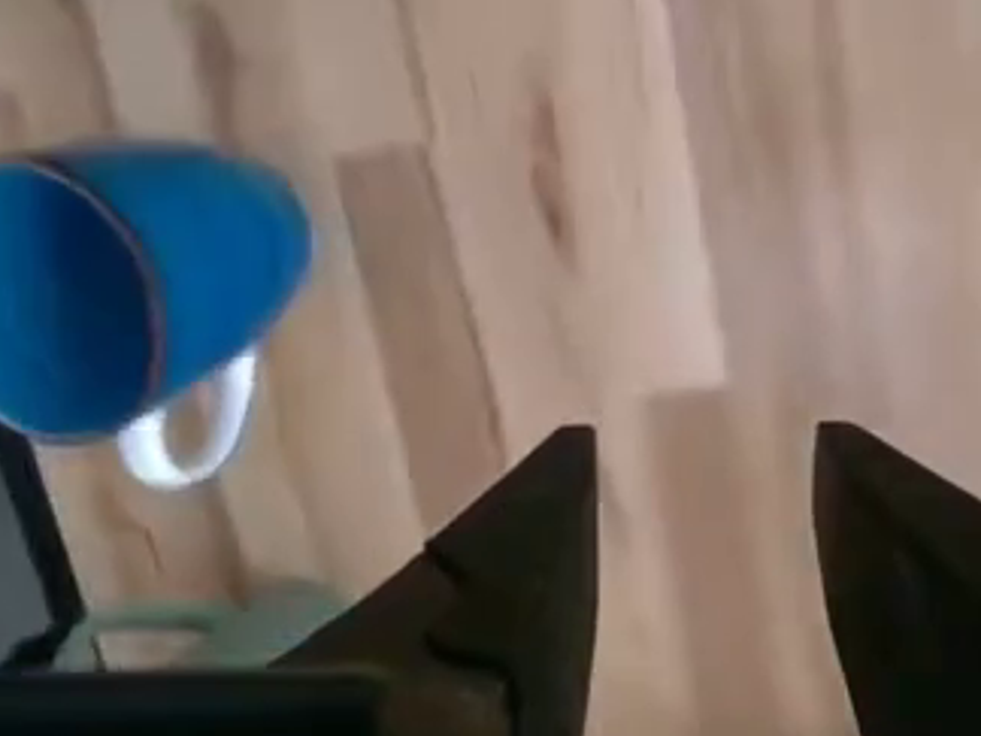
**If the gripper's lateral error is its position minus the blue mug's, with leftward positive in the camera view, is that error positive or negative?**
Negative

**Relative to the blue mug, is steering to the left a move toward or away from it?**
Toward

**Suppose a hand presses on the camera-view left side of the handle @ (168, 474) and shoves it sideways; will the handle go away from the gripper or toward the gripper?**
Toward the gripper

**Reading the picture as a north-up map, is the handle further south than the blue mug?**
Yes

